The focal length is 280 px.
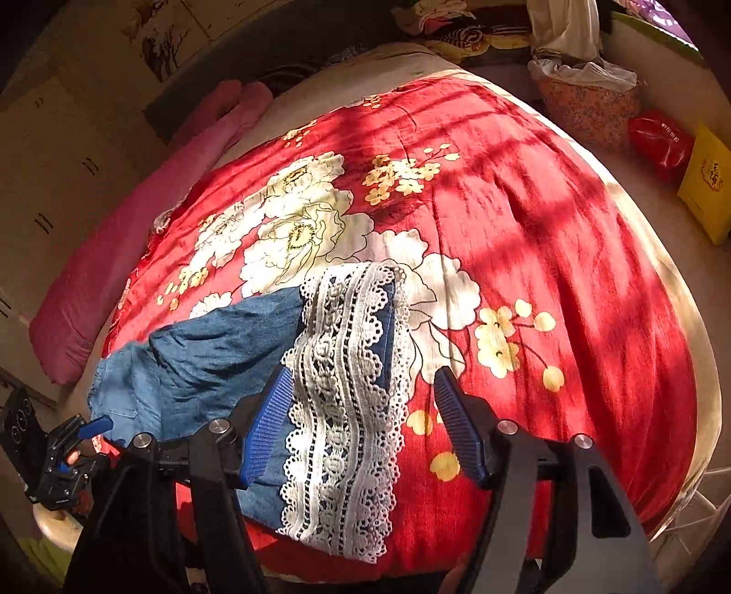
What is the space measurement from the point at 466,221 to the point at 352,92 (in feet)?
2.241

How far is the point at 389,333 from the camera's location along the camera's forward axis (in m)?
0.158

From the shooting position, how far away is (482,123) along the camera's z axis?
0.289 meters

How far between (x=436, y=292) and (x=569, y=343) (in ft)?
0.340

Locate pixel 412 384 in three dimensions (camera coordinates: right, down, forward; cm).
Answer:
(3.2, 5.4, 17.5)

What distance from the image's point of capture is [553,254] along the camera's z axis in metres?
0.172

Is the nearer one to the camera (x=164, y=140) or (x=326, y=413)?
(x=326, y=413)

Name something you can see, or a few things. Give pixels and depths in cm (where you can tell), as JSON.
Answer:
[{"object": "red bag", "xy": [658, 142]}, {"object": "pink rolled cover", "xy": [114, 274]}, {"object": "yellow box", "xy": [706, 183]}, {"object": "denim", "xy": [206, 366], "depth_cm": 21.0}, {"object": "lace cuffs", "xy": [347, 389]}]

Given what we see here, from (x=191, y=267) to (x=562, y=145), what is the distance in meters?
0.536

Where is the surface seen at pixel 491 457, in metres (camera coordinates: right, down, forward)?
(0.036, 0.044, 0.064)

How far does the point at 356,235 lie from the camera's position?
264 mm

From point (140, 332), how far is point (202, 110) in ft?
4.321

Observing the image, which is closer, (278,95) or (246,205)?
(246,205)

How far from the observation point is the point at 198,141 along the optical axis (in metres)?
0.746

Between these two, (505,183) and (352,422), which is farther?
(505,183)

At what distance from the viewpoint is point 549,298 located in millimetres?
161

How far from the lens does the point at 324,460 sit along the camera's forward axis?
15.1 centimetres

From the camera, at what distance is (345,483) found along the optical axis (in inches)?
5.52
